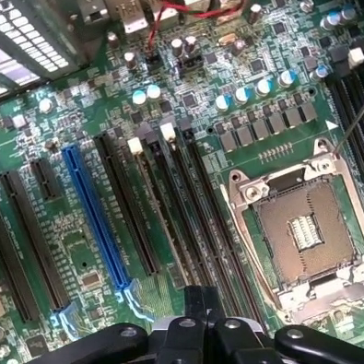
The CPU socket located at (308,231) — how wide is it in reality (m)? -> 0.076
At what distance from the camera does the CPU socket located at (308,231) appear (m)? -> 0.223
